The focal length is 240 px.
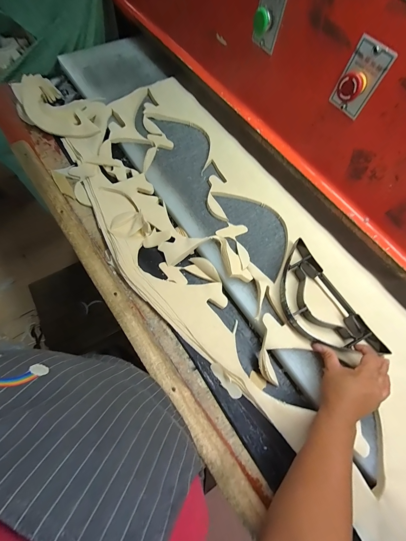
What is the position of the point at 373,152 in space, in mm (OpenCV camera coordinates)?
(289, -200, 406)

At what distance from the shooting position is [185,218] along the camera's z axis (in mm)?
567

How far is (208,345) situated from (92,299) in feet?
3.661

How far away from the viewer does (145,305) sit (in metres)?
0.491

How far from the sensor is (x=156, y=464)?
192mm

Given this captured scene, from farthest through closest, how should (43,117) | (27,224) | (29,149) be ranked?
(27,224) → (43,117) → (29,149)

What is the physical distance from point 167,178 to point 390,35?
454mm

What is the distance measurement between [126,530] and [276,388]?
0.371m

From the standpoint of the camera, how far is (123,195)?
57.8cm

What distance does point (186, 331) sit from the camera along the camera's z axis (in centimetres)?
46.7

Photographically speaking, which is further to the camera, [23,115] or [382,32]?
[23,115]

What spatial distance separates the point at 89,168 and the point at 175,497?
2.122 feet

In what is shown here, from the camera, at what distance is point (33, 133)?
0.634 metres

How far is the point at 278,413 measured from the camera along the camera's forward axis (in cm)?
42.7

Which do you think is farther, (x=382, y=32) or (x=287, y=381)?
(x=287, y=381)

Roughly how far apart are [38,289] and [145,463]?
1.484 m

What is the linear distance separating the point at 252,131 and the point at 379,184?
31.5cm

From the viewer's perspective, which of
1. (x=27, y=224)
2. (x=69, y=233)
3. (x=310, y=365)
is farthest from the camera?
(x=27, y=224)

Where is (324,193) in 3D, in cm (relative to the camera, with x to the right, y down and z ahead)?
(26.0, -16.4, 51.4)

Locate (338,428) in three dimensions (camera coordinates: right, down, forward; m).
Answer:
(0.201, 0.235, 0.357)

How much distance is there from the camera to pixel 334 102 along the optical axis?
16.35 inches

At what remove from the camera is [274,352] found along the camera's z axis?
18.50 inches
